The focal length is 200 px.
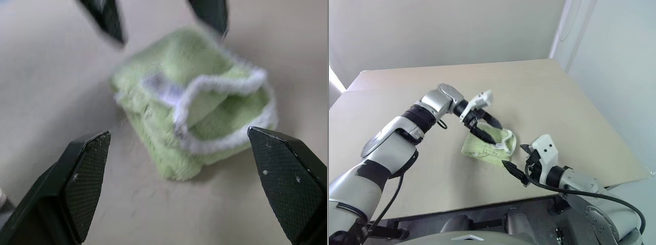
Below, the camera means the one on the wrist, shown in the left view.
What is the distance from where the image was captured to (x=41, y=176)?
0.062 meters

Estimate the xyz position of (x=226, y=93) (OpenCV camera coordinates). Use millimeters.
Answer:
(49, -22, 149)

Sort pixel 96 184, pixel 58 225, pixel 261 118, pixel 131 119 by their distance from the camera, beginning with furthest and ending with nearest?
pixel 131 119
pixel 261 118
pixel 96 184
pixel 58 225

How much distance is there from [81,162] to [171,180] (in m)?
0.121

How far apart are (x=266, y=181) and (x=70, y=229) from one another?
0.077 metres

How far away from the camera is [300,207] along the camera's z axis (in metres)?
0.065

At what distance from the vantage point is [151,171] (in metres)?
0.184

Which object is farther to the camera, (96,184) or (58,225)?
(96,184)

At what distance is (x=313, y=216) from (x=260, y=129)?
1.66 inches

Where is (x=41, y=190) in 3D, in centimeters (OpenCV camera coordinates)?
(-3.4, 1.9, 5.7)

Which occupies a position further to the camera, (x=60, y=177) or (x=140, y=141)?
(x=140, y=141)

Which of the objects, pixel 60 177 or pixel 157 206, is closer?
pixel 60 177

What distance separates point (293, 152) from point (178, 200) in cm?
11.4

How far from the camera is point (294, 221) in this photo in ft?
0.221

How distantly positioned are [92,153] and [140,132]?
125 mm

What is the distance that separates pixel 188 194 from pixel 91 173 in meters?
0.110

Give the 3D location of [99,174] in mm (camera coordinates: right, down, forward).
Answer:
(-26, 22, 85)

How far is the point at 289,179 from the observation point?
0.071 meters

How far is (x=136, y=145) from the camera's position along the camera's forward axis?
20.3cm

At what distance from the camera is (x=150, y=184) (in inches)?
7.00

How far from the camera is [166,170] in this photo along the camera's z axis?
6.77 inches

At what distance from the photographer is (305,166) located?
0.063 metres

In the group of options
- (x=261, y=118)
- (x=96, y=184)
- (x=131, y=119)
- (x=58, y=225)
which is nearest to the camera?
(x=58, y=225)
